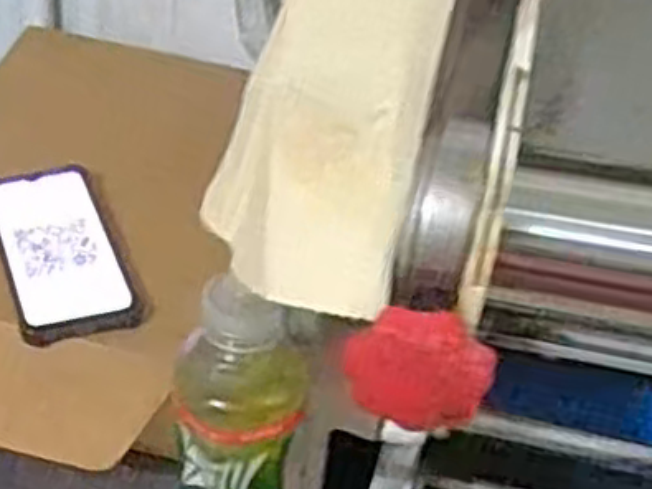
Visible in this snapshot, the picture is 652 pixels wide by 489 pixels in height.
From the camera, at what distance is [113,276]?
710mm

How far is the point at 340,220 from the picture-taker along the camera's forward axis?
365 mm

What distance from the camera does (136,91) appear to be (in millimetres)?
884

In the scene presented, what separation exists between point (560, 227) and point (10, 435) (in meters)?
0.358

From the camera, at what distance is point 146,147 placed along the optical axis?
0.830 meters

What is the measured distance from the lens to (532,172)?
46.6cm

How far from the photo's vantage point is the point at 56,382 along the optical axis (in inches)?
25.90

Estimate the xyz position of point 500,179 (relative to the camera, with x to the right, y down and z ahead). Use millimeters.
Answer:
(53, -20, 373)

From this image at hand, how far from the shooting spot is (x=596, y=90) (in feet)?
1.601

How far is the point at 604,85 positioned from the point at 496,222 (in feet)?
0.460

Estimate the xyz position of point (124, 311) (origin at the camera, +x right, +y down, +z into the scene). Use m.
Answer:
(-0.129, 0.043, 0.691)

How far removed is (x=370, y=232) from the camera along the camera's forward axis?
36.5 centimetres

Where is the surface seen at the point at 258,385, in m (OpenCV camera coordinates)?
(-0.034, 0.069, 0.536)

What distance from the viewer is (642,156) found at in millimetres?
474
